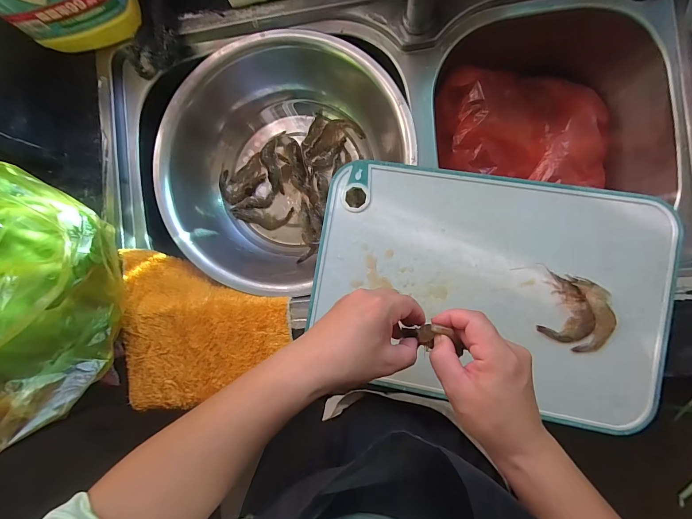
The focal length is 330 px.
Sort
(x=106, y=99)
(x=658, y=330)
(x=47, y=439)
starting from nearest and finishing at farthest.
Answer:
(x=658, y=330) < (x=106, y=99) < (x=47, y=439)

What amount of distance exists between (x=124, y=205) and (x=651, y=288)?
684 mm

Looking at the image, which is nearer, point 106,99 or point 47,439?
point 106,99

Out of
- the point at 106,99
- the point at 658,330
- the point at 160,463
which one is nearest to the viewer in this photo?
the point at 160,463

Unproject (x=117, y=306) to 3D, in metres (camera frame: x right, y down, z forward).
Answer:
(-0.281, 0.058, 0.410)

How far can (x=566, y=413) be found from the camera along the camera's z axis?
15.12 inches

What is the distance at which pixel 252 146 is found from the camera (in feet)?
1.821

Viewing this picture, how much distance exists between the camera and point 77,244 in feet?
1.158

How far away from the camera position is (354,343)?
269mm

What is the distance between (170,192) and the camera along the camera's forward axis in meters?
0.486

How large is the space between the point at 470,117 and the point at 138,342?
0.545 m

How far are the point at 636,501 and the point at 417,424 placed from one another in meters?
0.501

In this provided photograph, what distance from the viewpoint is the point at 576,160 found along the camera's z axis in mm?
470

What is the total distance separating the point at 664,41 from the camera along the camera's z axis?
402 millimetres

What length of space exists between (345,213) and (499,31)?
38.6 centimetres

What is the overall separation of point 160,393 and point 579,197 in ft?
1.923

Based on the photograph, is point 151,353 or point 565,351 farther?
point 151,353

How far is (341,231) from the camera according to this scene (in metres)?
0.426

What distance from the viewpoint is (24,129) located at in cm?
44.3

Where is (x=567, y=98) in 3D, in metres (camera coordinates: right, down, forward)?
(0.351, -0.254, 0.526)

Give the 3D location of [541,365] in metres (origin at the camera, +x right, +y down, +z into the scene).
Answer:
(0.231, 0.125, 0.394)

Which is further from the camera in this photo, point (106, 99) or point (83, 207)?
point (106, 99)

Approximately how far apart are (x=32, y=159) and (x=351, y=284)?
0.460 metres
